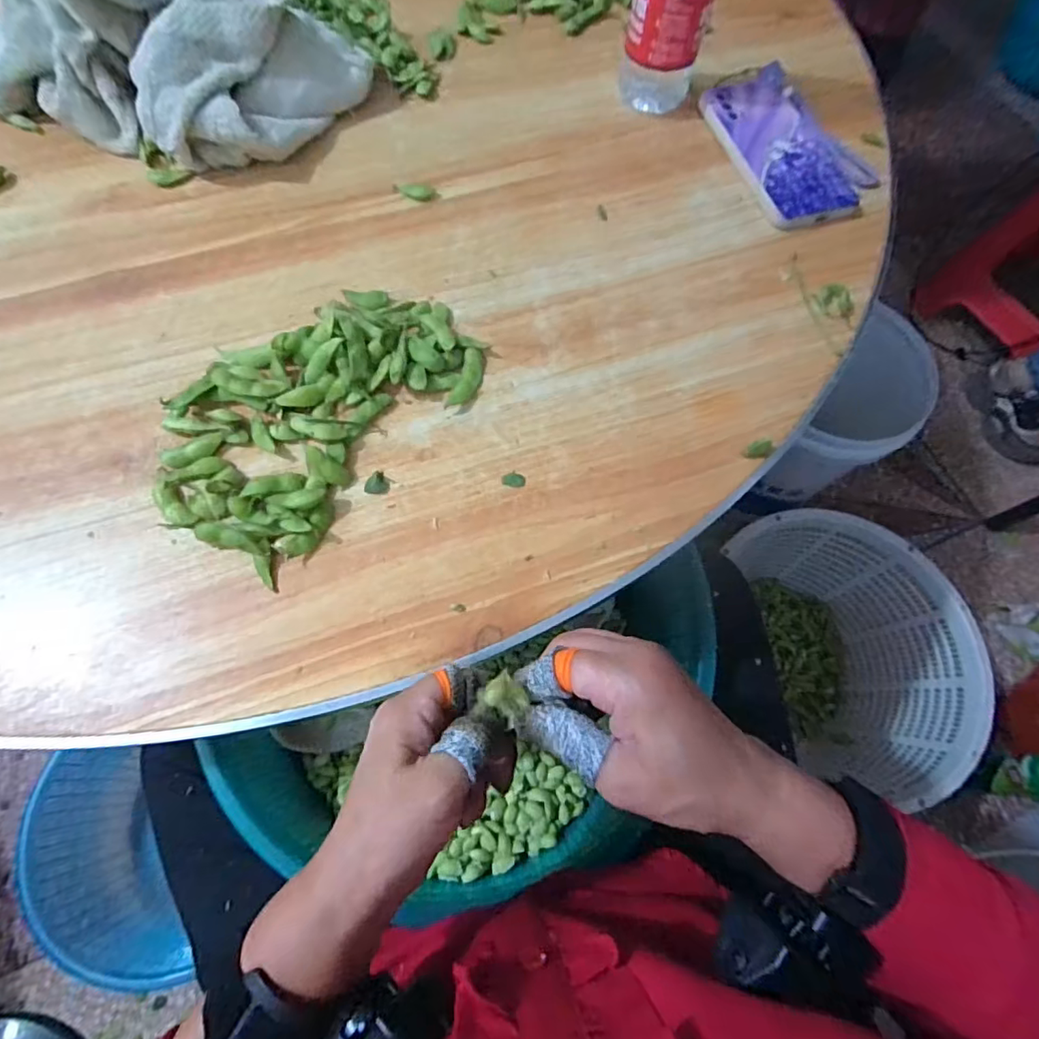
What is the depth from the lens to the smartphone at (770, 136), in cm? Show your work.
Edge pixels: (731, 79), (825, 222)
True size across the view ~ 14.7 cm
Size in the image = sqrt((825 - 731)**2 + (222 - 79)**2) = 171 px
Focal length ~ 540 px
Depth = focal length * true size / size in the image = 540 * 14.7 / 171 = 46.4 cm
